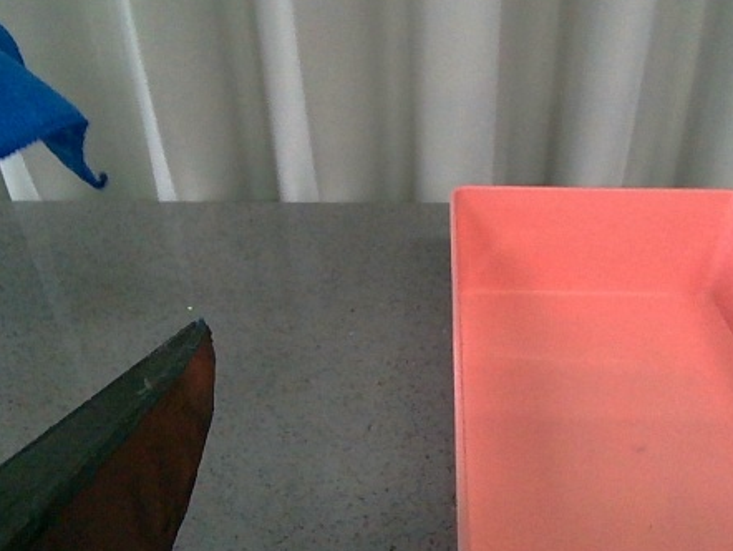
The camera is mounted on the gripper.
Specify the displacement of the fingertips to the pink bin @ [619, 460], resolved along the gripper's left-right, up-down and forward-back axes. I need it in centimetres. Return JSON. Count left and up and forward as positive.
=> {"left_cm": -11.4, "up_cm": -28.0, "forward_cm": 19.8}
